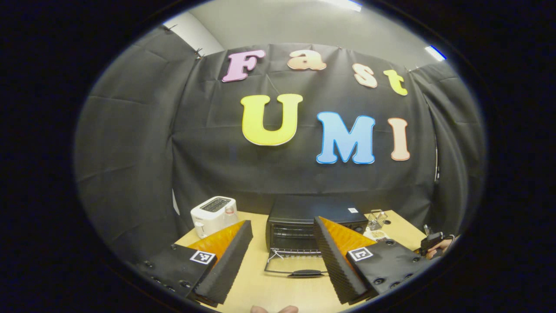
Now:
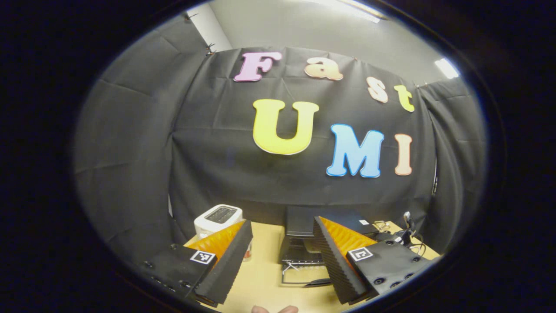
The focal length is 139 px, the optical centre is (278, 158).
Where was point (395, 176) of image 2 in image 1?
[392, 161]
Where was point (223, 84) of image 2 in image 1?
[213, 85]
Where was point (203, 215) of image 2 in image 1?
[199, 206]
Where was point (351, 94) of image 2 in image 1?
[336, 82]
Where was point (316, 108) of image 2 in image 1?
[300, 98]
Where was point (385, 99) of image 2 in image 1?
[374, 84]
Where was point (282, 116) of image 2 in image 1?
[268, 110]
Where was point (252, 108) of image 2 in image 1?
[240, 105]
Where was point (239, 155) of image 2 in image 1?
[232, 150]
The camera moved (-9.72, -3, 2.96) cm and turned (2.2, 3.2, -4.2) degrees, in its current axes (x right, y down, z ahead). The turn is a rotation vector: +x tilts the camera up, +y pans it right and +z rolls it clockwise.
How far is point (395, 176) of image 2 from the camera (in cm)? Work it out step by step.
Same point in image 1: (392, 161)
Lens distortion: too large to triangulate
Estimated depth ≈ 68.1 cm
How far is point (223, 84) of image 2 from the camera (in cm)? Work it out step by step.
Same point in image 1: (213, 85)
Lens distortion: too large to triangulate
Estimated depth ≈ 73.5 cm
